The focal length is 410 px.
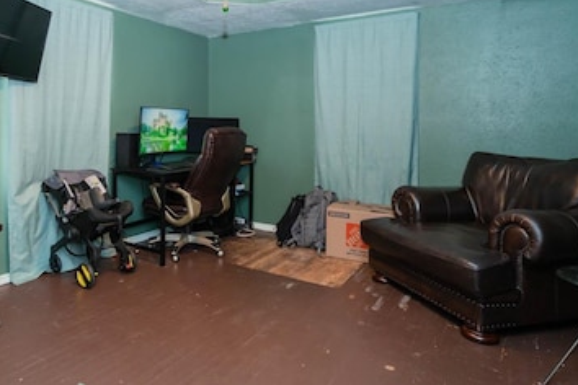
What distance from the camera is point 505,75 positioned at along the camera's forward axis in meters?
3.61

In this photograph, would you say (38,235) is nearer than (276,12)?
Yes

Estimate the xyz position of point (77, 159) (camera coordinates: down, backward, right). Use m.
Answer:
(-0.27, -3.09, -1.74)

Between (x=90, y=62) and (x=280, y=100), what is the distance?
6.73ft

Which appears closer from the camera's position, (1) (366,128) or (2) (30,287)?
(2) (30,287)

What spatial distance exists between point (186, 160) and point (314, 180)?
1325mm

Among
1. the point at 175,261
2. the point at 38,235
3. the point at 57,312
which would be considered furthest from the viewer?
the point at 175,261

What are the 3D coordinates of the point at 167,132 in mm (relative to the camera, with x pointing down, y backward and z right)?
(-587, -3822, -1202)

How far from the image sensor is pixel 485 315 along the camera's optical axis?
248cm

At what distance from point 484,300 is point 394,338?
1.62 ft

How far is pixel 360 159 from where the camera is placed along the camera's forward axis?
411 cm

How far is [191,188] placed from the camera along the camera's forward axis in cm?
329

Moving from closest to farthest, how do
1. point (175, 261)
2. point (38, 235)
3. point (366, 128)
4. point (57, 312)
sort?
point (57, 312) < point (38, 235) < point (175, 261) < point (366, 128)

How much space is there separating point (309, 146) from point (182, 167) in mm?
1452

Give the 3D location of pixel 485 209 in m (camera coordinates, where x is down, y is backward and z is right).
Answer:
(0.08, -3.35, 1.36)

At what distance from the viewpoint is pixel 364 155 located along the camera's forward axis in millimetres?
4091

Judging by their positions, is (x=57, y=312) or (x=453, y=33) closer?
(x=57, y=312)

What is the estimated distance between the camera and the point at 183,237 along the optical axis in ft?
11.7

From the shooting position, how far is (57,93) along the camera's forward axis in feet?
9.25

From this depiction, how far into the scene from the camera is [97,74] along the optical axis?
3125mm

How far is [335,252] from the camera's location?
3824 millimetres

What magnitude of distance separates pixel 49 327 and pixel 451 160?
335 centimetres

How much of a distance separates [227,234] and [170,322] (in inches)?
77.3
